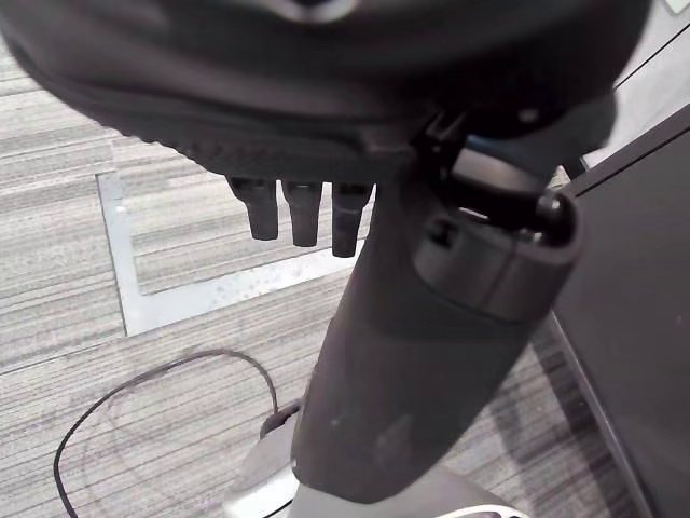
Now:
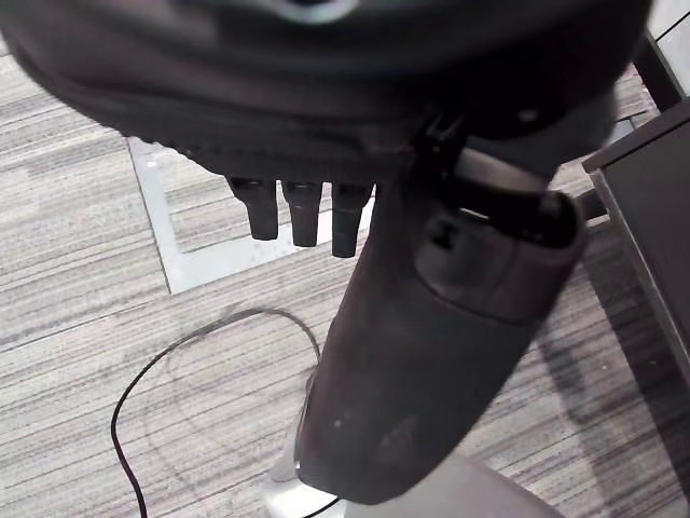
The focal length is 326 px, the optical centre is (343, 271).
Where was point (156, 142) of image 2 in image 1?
on the gripper
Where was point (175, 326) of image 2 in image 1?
on the gripper
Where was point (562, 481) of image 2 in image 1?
out of view
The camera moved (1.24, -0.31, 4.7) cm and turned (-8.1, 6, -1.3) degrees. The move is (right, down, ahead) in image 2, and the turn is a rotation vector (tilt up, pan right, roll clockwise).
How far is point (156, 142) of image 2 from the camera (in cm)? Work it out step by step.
In image 1: it moves with the camera, so can't triangulate
Estimated depth: about 5.3 cm
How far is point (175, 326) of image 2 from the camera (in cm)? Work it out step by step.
In image 1: it moves with the camera, so can't triangulate
Estimated depth: about 5.8 cm
